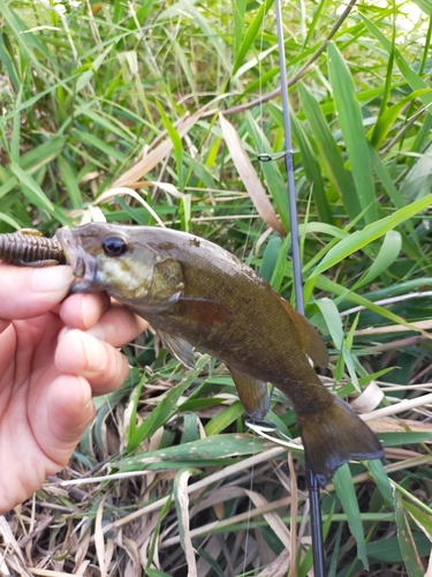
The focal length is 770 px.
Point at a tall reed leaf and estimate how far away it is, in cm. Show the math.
Pixel: (351, 132)
Opposite edges: (333, 44), (372, 222)
Size in the image = sqrt((372 - 333)**2 + (222 - 44)**2) = 182 px
Real size ~ 14.0 cm
Distance from the camera = focal length * real size / size in the image = 770 * 14.0 / 182 = 59.2 cm
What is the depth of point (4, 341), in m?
0.47
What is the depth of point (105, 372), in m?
0.43
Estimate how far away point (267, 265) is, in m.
0.58
